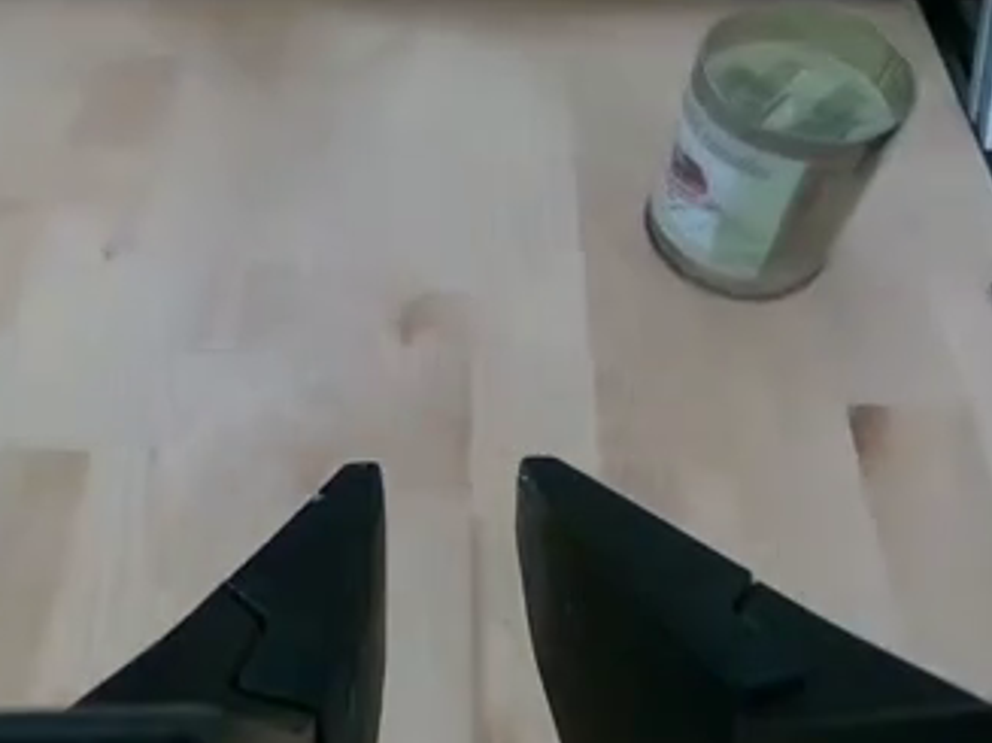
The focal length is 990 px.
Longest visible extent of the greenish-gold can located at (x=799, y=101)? 0.114 m
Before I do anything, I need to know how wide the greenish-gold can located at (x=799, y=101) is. 0.070 m
